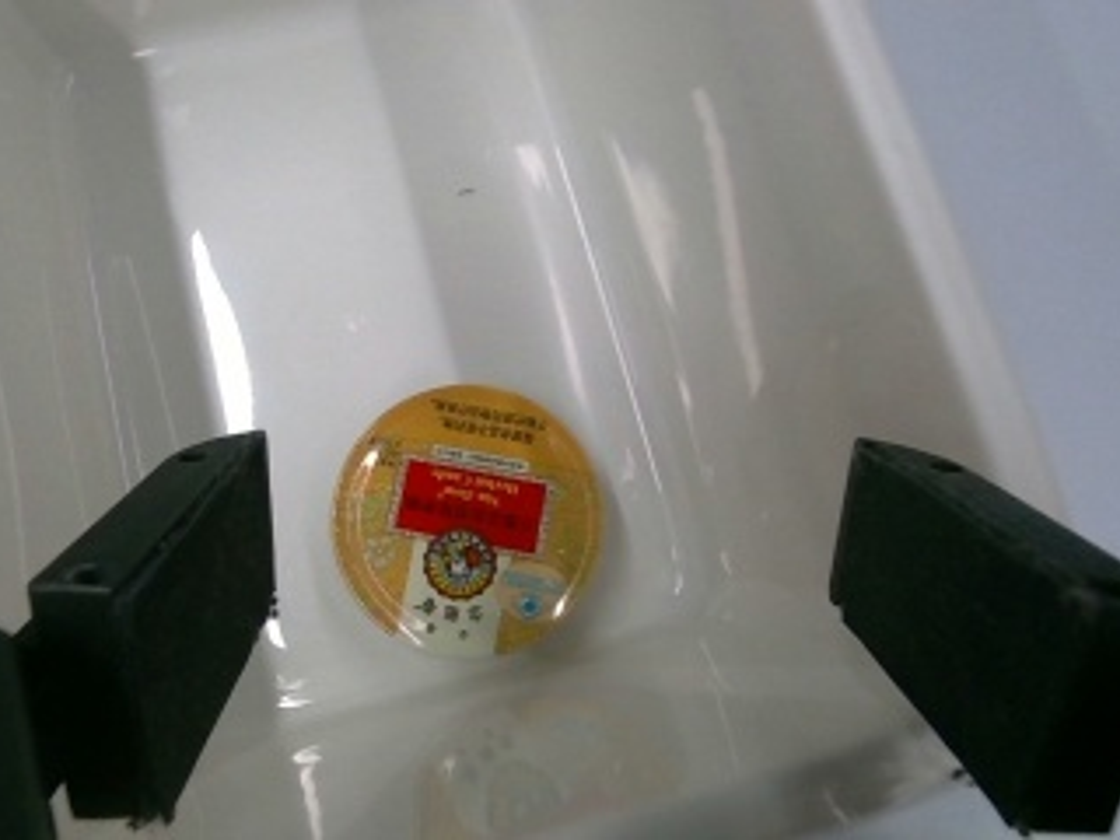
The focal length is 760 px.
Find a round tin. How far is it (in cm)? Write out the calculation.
Pixel: (467, 519)
Edge pixels: (372, 428), (563, 619)
Size in the image = sqrt((563 - 372)**2 + (619 - 428)**2) = 270 px
Actual size ~ 7.3 cm
Distance from the camera = focal length * actual size / size in the image = 760 * 7.3 / 270 = 20.5 cm
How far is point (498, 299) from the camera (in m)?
0.232
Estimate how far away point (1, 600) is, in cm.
21.4
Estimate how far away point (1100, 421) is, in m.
0.227
